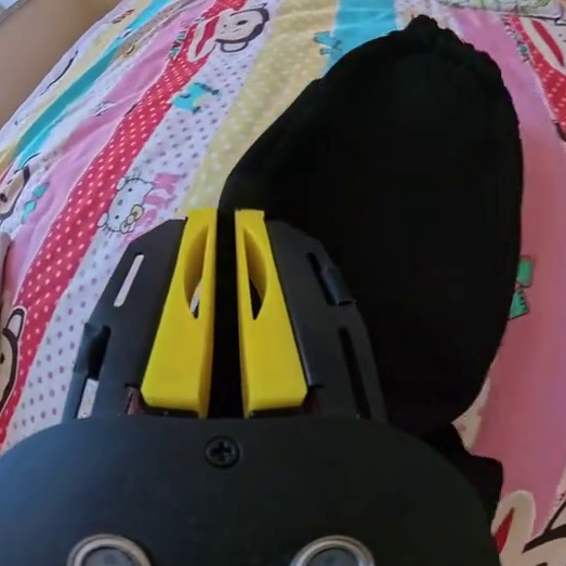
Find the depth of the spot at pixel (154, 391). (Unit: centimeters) about 6.2 centimeters
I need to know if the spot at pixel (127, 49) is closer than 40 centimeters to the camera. nope
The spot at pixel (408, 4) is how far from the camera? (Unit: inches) about 15.4 inches
